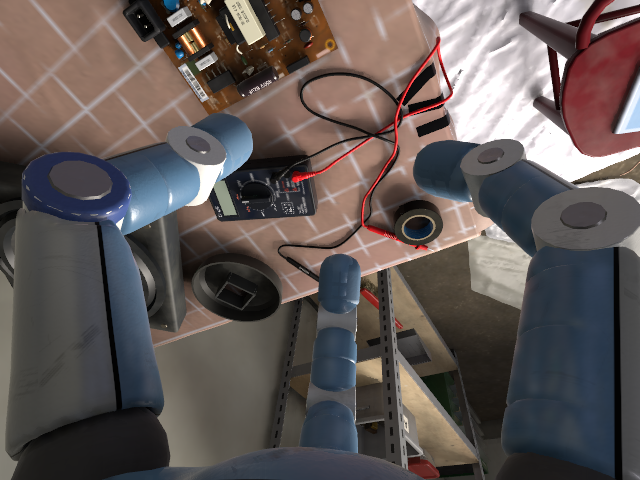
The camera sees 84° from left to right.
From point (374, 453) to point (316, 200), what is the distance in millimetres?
1175

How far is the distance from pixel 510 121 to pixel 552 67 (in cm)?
23.1

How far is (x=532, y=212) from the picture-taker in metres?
0.077

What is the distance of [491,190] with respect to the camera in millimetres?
90

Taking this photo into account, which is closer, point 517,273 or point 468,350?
point 517,273

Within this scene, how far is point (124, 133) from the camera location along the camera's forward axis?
0.404 metres

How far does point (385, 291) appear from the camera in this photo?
120.8 centimetres

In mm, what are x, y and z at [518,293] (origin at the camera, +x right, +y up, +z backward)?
(865, -233, -1549)

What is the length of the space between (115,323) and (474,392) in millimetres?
2468

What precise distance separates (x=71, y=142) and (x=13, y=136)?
0.229 ft

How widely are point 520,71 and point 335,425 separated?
3.783ft

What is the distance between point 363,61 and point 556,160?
1.078m

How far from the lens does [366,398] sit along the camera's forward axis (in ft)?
3.662

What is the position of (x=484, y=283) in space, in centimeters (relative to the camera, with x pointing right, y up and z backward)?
(71.0, -18.8, -153.3)

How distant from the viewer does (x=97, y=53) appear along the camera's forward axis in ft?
1.147

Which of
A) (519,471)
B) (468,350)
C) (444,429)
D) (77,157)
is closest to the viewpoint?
(519,471)

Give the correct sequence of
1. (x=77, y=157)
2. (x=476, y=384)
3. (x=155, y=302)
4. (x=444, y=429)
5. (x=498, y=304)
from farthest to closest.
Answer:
(x=476, y=384)
(x=498, y=304)
(x=444, y=429)
(x=155, y=302)
(x=77, y=157)

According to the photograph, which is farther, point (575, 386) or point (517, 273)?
point (517, 273)

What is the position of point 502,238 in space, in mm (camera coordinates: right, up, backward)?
(691, 6, -1346)

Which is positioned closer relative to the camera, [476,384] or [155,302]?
[155,302]

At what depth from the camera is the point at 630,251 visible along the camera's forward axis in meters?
0.062

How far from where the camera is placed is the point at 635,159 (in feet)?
3.696

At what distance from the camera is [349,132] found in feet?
1.247
